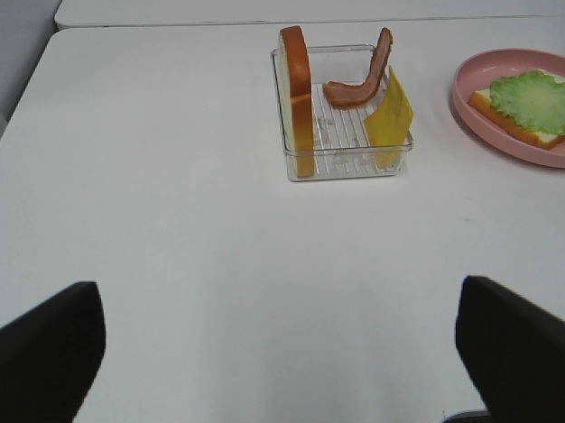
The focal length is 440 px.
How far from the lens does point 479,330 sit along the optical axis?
0.111m

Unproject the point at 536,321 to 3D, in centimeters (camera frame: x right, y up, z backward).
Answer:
(5.2, -2.3, -9.3)

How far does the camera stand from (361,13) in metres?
0.707

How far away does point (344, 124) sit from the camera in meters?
0.543

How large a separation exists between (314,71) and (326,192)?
0.715ft

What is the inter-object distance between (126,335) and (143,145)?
0.229 meters

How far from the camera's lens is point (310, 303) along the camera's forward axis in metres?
0.396

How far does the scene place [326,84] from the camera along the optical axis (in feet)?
1.890

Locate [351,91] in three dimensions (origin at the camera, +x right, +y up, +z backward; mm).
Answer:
(88, 153, -564)

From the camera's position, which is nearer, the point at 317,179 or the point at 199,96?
the point at 317,179

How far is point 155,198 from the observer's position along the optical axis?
466mm

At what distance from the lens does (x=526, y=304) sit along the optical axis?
10.2 cm

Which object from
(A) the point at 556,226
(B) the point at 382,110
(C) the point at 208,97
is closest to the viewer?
(A) the point at 556,226

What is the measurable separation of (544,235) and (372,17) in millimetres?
436

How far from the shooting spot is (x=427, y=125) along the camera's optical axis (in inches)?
21.46

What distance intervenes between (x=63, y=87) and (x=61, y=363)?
22.32 inches

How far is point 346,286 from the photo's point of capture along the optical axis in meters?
0.407

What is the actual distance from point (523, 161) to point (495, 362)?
47.0 cm

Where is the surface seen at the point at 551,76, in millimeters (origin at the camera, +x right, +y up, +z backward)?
(344, 173, -569)

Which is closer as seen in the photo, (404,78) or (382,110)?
(382,110)

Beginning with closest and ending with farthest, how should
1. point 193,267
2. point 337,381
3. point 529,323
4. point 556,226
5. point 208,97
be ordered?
point 529,323
point 337,381
point 193,267
point 556,226
point 208,97

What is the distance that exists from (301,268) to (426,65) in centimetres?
37.8

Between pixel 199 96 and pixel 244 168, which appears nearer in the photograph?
pixel 244 168
